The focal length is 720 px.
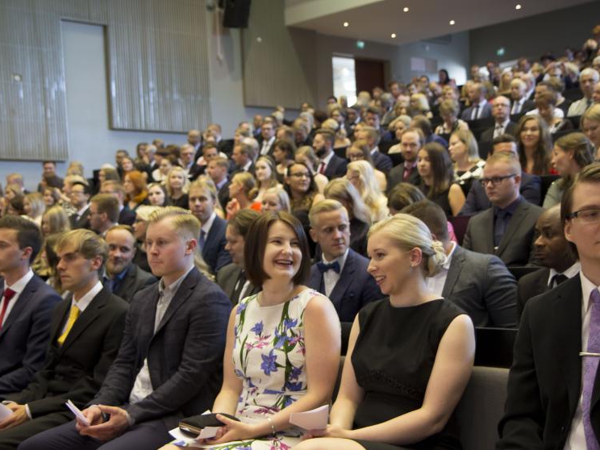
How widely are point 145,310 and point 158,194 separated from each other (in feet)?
11.2

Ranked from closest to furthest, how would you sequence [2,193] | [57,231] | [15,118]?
1. [57,231]
2. [2,193]
3. [15,118]

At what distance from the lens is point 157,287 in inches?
124

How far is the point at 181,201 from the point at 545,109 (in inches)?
135

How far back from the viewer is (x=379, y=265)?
7.51ft

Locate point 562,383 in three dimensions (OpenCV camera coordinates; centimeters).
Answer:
(65, 39, 180)

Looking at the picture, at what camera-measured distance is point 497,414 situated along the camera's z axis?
2.14 meters

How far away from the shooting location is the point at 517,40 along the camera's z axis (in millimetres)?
19084

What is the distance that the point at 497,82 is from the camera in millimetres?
12891

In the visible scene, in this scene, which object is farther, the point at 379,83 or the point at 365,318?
the point at 379,83

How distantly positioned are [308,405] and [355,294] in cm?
92

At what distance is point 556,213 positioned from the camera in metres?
2.87

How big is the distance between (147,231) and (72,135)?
1049 centimetres

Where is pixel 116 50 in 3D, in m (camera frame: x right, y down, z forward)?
(-3.42, -3.26, 13.42)

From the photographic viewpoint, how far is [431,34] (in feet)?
57.2

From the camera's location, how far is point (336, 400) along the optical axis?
7.78 feet

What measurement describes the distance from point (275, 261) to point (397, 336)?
0.59 m

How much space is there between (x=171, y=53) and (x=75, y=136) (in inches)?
107

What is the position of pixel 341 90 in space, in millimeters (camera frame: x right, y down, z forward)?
(1024, -3312, 17807)

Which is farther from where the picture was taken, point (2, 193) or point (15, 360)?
point (2, 193)

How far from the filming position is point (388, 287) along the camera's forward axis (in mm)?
2298

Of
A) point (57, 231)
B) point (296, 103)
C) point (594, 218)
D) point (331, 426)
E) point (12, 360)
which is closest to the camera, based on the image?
point (594, 218)
